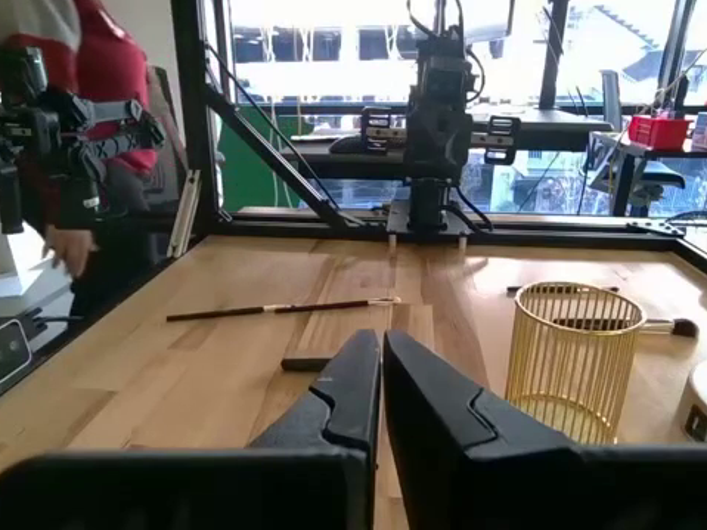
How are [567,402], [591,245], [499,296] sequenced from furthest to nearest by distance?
[591,245] → [499,296] → [567,402]

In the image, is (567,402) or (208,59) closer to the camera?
(567,402)

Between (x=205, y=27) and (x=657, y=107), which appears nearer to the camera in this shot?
(x=205, y=27)

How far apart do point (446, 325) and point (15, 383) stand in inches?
15.99

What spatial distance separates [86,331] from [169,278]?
14.5cm

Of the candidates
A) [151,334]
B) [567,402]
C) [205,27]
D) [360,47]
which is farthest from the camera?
[360,47]

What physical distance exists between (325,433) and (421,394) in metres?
0.020

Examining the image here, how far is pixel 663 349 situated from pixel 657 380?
0.064 m

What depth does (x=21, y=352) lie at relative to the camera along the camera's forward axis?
1.350 ft

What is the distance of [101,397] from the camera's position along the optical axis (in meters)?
0.391

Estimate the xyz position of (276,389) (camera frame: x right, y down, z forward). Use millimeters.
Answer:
(-65, 105, 406)

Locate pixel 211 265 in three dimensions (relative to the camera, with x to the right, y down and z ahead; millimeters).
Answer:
(-199, 0, 669)

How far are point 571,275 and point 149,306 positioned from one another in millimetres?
530

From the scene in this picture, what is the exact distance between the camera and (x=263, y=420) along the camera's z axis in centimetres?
37.0

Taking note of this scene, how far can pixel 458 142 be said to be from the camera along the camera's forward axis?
1.896 feet

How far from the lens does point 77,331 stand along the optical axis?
488mm

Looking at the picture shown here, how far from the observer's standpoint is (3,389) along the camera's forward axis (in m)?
0.392

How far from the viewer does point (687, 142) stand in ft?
7.418

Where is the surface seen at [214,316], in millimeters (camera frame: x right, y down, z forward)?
(-153, 57, 527)

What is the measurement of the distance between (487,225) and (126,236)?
0.583m

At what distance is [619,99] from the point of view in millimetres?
2922

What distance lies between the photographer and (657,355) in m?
0.458

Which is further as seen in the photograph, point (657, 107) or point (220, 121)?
point (657, 107)
